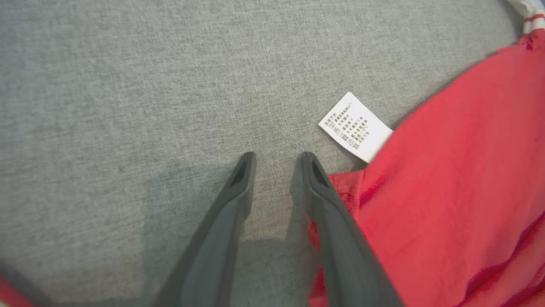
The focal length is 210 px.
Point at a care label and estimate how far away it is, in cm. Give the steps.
Location: (355, 127)
Opposite edges: (333, 107), (379, 149)
Span in pixels = √((379 - 333)² + (149 - 107)²) = 62 px
Physical span ≈ 3.4 cm
Distance = focal length · physical span / span in pixels = 210 · 3.4 / 62 = 11.5 cm
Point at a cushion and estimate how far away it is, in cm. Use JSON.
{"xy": [127, 107], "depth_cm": 8.3}
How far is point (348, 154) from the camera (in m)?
0.107
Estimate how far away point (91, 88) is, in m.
0.081
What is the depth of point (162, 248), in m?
0.080
